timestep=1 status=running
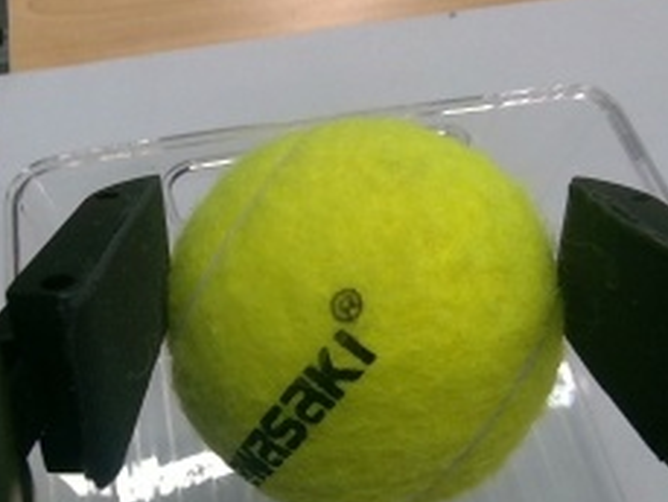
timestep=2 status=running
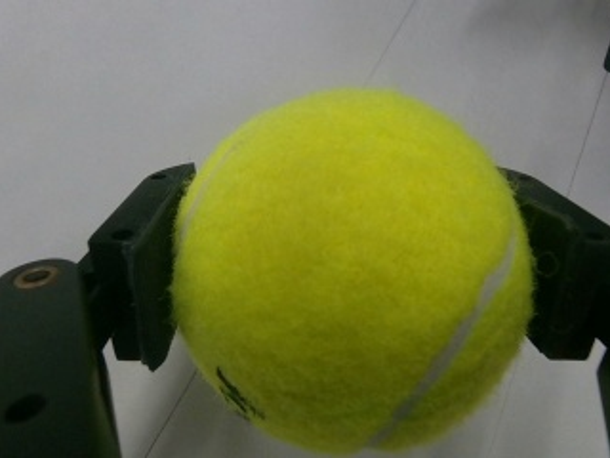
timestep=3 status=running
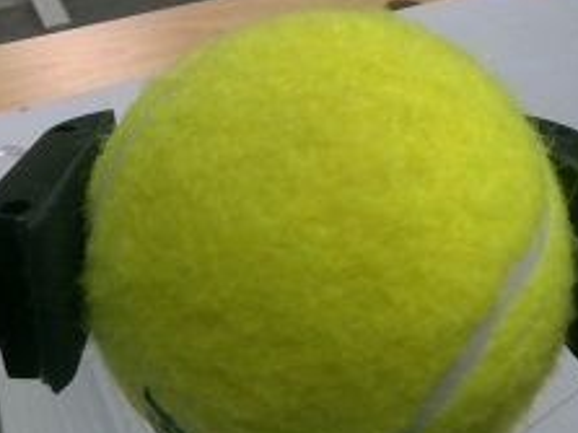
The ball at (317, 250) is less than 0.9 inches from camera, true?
No

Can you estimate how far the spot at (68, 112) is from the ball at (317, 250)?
Around 13.2 inches

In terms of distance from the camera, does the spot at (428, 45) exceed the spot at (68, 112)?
No

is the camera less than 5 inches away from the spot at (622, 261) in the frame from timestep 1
Yes

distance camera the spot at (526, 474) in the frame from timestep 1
Around 7.6 inches

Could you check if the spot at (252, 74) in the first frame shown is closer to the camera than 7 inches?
No

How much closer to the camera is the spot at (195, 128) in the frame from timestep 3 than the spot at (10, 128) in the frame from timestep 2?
3.2 inches

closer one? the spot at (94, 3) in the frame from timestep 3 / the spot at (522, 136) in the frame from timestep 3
The spot at (522, 136) in the frame from timestep 3

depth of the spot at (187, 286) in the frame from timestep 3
Around 2.0 inches

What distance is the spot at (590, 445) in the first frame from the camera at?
Around 7.8 inches

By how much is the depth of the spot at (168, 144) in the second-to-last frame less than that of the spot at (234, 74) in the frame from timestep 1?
5.0 inches

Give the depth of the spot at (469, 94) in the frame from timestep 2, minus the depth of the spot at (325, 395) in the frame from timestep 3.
4.8 inches

